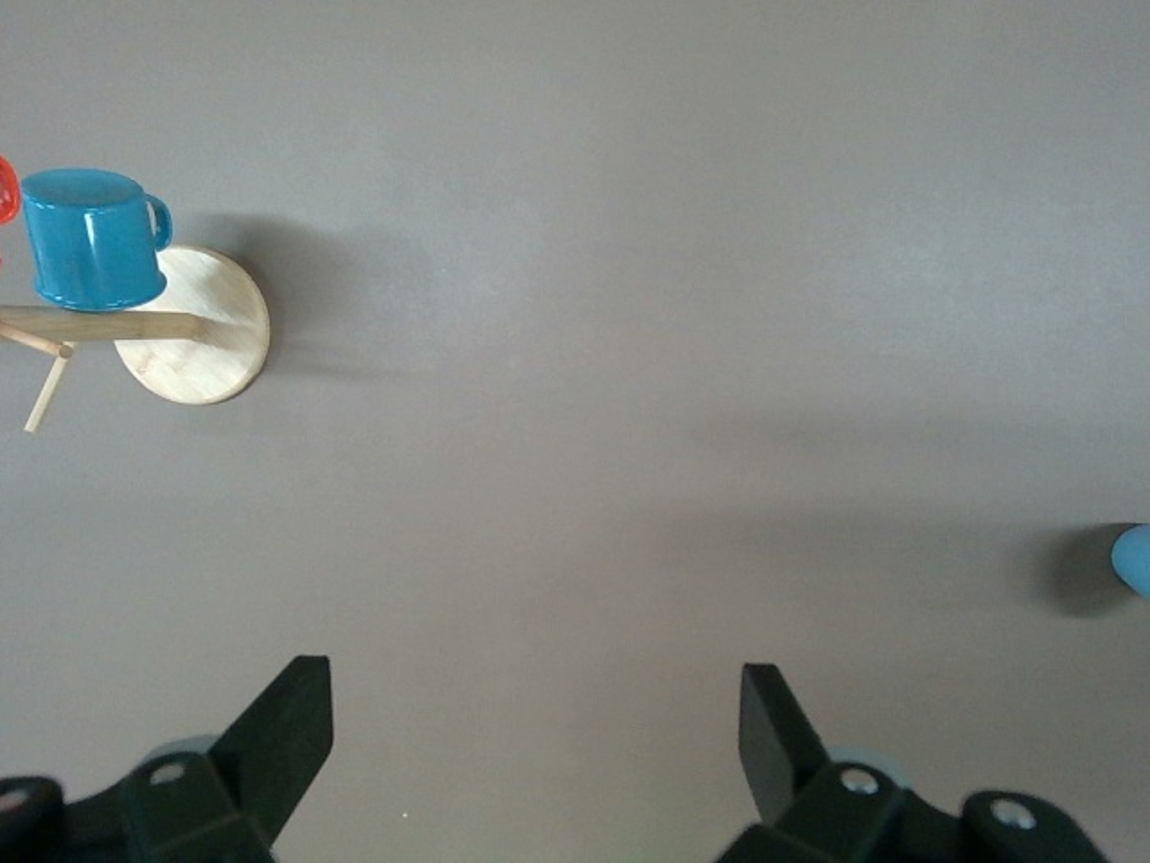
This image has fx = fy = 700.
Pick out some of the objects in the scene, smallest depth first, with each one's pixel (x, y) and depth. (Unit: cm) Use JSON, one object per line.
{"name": "blue mug", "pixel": [96, 236], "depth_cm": 42.6}
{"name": "wooden mug rack", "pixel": [205, 338], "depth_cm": 57.9}
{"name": "light blue object", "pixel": [883, 763], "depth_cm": 63.5}

